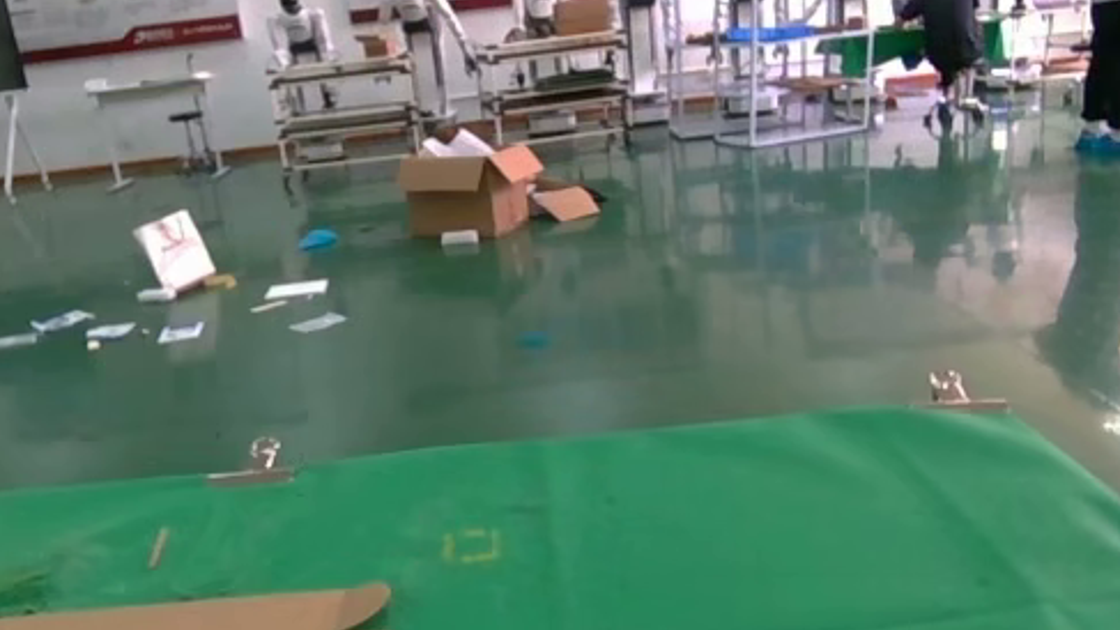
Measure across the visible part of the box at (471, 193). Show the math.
Physical size ≈ 58.2 cm
Edges: (408, 201), (524, 188)
Size in the image = √((524 − 408)² + (201 − 188)²) = 117 px
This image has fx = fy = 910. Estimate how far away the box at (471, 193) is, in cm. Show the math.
Distance = focal length × physical size / size in the image = 910 × 58.2 / 117 = 452.7 cm
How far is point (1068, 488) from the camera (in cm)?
61.0
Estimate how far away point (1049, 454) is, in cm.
65.4
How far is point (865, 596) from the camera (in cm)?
53.3
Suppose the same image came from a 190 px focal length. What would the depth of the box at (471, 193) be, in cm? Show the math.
Distance = focal length × physical size / size in the image = 190 × 58.2 / 117 = 94.5 cm
